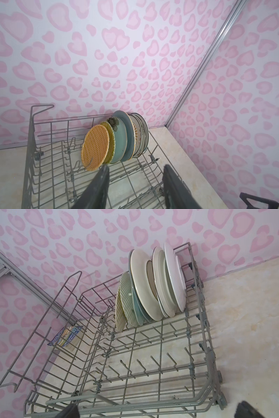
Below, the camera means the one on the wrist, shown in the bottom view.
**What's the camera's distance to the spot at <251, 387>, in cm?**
~31.4 cm.

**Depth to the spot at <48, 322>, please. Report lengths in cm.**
~93.1 cm.

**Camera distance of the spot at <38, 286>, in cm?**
~89.6 cm.

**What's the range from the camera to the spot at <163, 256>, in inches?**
~17.1 in.

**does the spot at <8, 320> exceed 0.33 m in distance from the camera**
Yep.

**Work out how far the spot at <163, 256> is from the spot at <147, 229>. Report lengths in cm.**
~19.5 cm.

